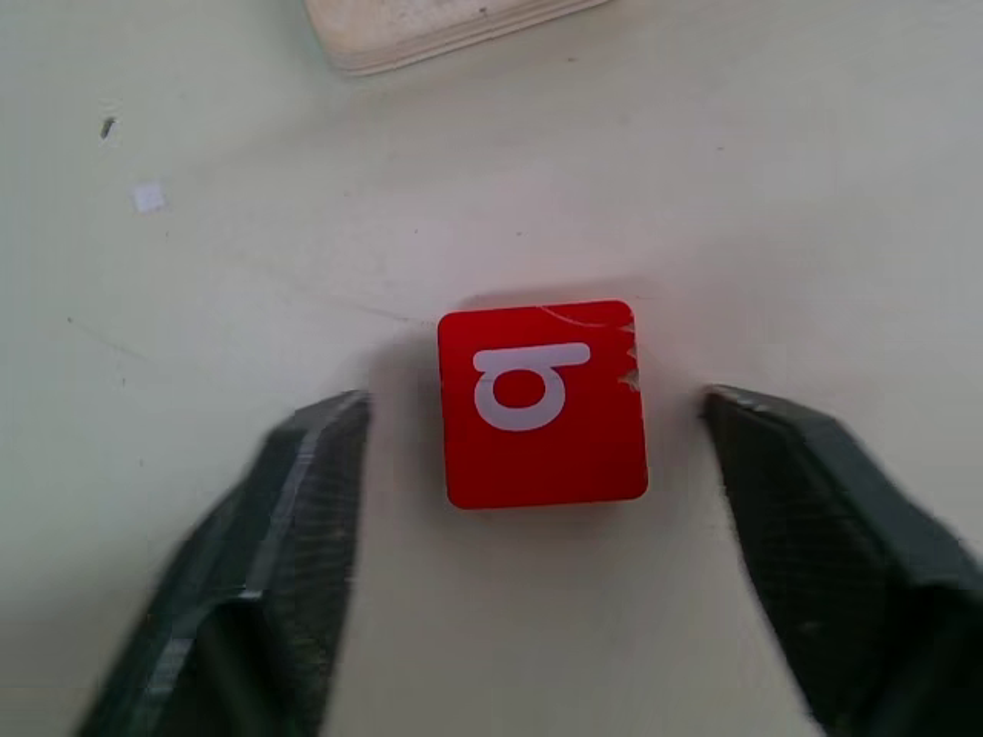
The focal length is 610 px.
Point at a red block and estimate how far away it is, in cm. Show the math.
Pixel: (544, 429)
Endpoints: (534, 308), (549, 504)
Span in the image = sqrt((549 - 534)**2 + (504 - 308)**2) = 197 px
Real span ~ 3.0 cm
Depth = focal length * real span / span in the image = 610 * 3.0 / 197 = 9.3 cm
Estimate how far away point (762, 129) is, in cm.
10.1
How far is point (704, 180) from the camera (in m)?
0.100
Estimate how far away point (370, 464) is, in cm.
9.7
